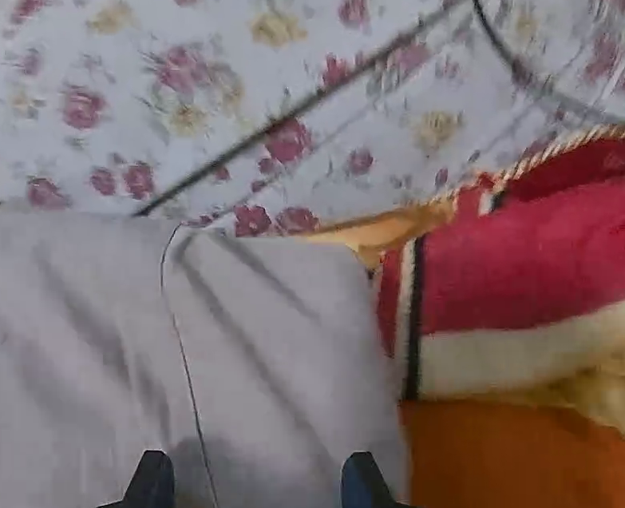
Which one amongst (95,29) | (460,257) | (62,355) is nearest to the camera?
(62,355)

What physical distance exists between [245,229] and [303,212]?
0.035 m

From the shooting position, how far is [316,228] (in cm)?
28.4

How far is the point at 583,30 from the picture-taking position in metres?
0.235

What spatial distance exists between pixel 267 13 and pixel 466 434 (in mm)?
229

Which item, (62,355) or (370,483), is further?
(62,355)

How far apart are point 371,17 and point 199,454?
0.226 meters

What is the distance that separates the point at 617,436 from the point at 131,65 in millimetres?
302

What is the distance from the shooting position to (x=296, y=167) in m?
0.270

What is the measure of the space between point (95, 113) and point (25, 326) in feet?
0.498

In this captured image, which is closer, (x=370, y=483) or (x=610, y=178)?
(x=370, y=483)

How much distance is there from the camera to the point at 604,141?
0.735 feet

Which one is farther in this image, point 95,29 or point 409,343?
point 95,29

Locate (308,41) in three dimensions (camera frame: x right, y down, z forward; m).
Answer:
(0.001, -0.115, 0.248)

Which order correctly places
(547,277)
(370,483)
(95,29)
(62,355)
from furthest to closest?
1. (95,29)
2. (547,277)
3. (62,355)
4. (370,483)

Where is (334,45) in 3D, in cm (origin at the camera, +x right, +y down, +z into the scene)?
(1.4, -11.2, 24.7)

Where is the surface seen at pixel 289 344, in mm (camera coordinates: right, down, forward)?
(-7, 29, 154)

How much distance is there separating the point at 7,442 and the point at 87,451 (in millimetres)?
32

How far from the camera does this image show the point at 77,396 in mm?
140

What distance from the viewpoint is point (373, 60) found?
247 millimetres

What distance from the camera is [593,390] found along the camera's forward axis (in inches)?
6.77

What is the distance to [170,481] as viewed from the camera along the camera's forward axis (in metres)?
0.107

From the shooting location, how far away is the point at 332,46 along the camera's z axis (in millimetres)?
247
